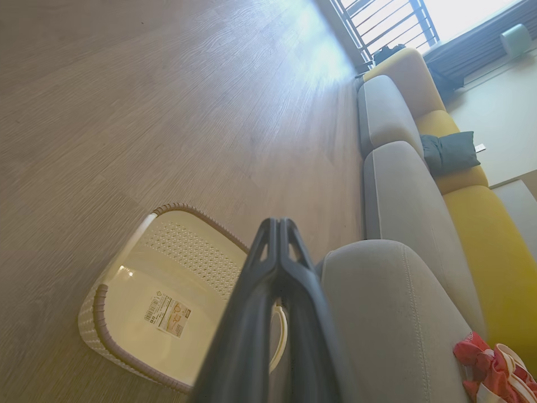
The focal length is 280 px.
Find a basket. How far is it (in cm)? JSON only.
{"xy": [159, 294], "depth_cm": 49.6}
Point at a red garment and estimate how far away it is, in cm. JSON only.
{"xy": [502, 381], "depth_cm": 47.9}
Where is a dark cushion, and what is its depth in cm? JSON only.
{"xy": [450, 153], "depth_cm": 197.0}
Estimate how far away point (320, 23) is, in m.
2.73
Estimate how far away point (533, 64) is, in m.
2.56
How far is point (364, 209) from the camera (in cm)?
157.0
